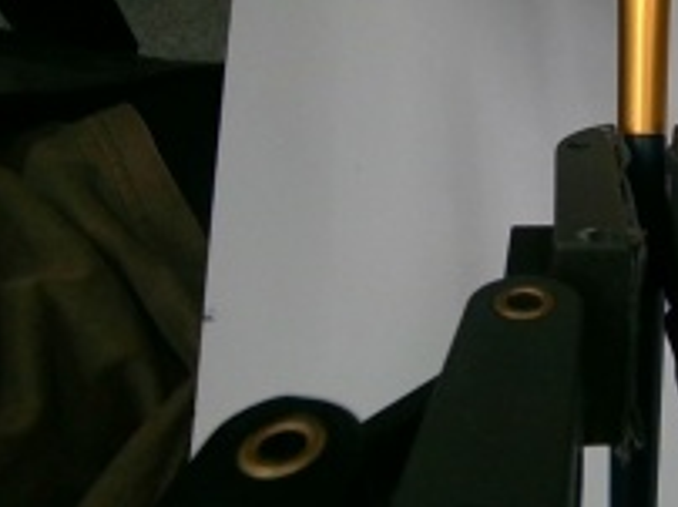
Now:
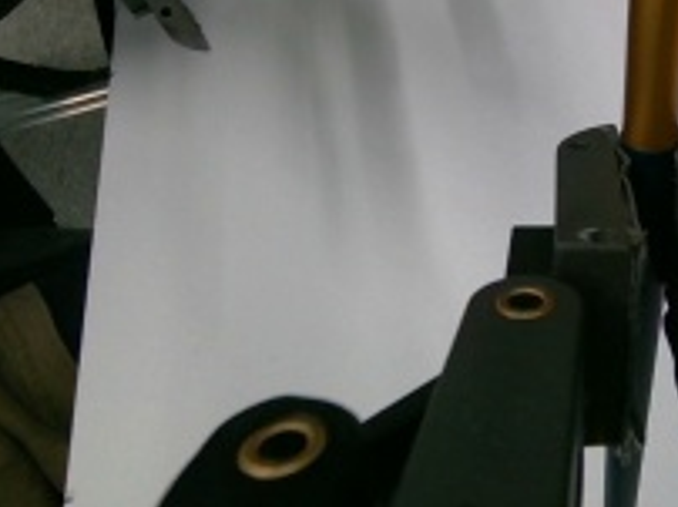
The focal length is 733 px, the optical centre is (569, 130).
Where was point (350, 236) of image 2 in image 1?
[545, 57]
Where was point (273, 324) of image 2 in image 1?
[451, 147]
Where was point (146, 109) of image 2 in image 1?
out of view
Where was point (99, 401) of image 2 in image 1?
[236, 212]
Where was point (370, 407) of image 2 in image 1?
hidden
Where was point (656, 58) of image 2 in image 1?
moved
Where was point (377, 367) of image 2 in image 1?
hidden
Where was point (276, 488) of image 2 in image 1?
on the gripper
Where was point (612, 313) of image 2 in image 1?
on the gripper
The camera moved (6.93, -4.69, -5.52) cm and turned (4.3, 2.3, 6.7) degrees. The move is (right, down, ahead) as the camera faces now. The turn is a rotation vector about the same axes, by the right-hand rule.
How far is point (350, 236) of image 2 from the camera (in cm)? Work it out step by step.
In image 1: (545, 57)
Lens distortion: small
Corrected for the turn = (545, 57) rotated by (-4.3, -2.3, -6.7) degrees = (511, 117)
Disparity in x = 511 − 350 = 161 px
Pixels from centre = 511 − 569 = -58 px
Depth = (focal length × move right − pixels from centre × move ahead) ÷ disparity = (733 × 6.93 − (-58) × (-5.52)) ÷ 161 = (5079.69 − 320.16) ÷ 161 = 4759.53 ÷ 161 = 29.6 cm
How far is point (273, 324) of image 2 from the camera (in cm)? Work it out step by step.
In image 1: (451, 147)
Lens distortion: small
Corrected for the turn = (451, 147) rotated by (-4.3, -2.3, -6.7) degrees = (426, 218)
Disparity in x = 426 − 273 = 153 px
Pixels from centre = 426 − 569 = -143 px
Depth = (focal length × move right − pixels from centre × move ahead) ÷ disparity = (733 × 6.93 − (-143) × (-5.52)) ÷ 153 = (5079.69 − 789.36) ÷ 153 = 4290.33 ÷ 153 = 28.0 cm
